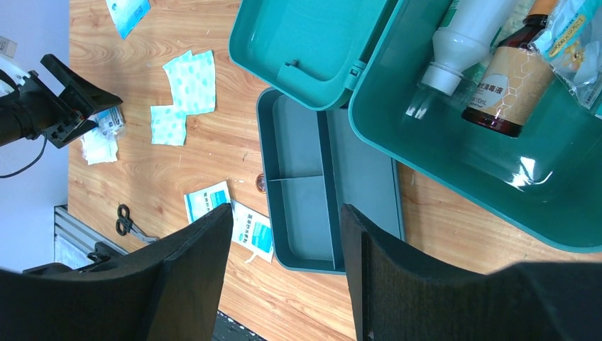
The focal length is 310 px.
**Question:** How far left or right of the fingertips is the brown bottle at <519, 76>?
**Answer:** right: 16.3 cm

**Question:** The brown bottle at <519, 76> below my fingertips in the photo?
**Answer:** no

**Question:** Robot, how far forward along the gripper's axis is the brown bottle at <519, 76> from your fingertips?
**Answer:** ~10.8 cm

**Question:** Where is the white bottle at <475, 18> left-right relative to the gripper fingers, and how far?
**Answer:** right: 13.8 cm

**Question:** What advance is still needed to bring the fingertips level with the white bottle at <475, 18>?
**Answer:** ~15.1 cm

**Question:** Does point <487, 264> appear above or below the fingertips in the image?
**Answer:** below

